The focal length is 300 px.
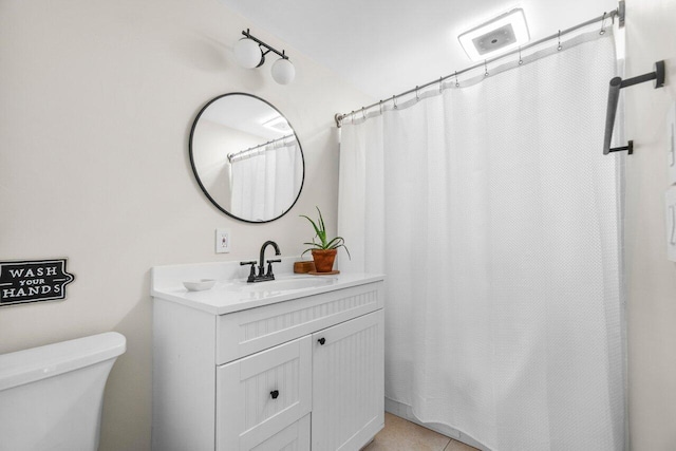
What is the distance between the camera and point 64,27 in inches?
43.2

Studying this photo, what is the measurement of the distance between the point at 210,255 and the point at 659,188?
1.63 meters

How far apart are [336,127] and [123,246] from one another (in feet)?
5.16

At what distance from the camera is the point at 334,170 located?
7.27 feet

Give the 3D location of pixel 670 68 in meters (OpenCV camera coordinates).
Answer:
(0.71, -0.34, 0.64)

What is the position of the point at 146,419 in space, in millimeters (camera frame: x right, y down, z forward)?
(-794, 805, 1243)

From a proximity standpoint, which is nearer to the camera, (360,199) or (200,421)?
(200,421)

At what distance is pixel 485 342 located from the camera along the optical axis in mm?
1533

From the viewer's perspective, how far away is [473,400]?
5.09ft

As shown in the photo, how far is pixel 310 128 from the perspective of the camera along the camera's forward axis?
6.64 feet

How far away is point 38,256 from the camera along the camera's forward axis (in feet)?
3.35

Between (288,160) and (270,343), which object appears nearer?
(270,343)

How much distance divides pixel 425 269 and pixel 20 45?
1970 millimetres

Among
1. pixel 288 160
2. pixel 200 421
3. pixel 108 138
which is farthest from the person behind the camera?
pixel 288 160

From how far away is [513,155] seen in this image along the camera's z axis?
4.83 feet

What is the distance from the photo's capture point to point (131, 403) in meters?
1.21

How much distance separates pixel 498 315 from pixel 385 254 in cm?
73

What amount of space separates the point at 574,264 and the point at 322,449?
1.33 metres

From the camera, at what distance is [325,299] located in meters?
1.32

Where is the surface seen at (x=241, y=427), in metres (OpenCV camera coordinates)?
(-0.32, 0.66, 0.99)

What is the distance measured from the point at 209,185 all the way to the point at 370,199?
103 cm

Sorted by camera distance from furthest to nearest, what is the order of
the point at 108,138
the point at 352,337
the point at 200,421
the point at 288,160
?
1. the point at 288,160
2. the point at 352,337
3. the point at 108,138
4. the point at 200,421

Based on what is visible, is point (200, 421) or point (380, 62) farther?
point (380, 62)
